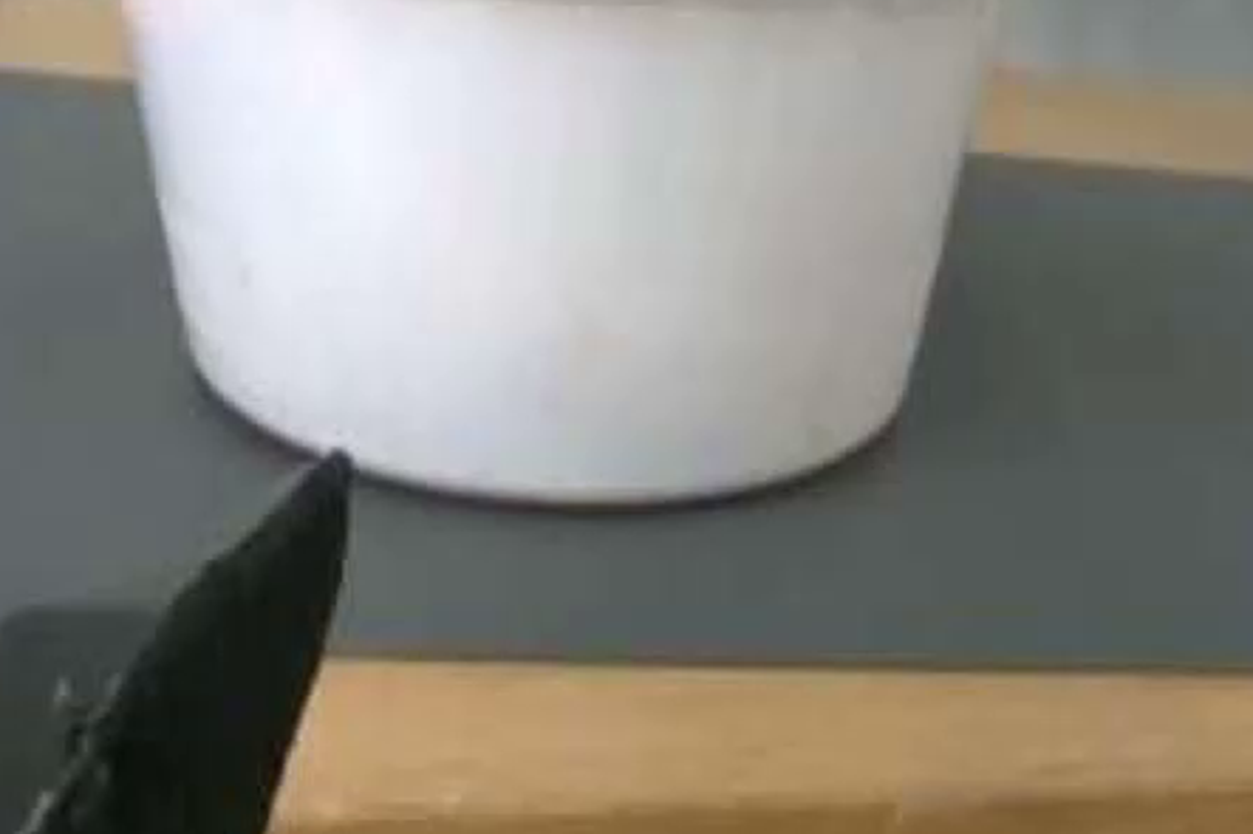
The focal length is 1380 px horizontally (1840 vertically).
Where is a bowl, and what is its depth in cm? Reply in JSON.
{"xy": [541, 156], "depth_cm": 26.6}
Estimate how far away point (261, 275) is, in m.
0.290
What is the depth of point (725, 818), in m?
0.243
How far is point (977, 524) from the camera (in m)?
0.329
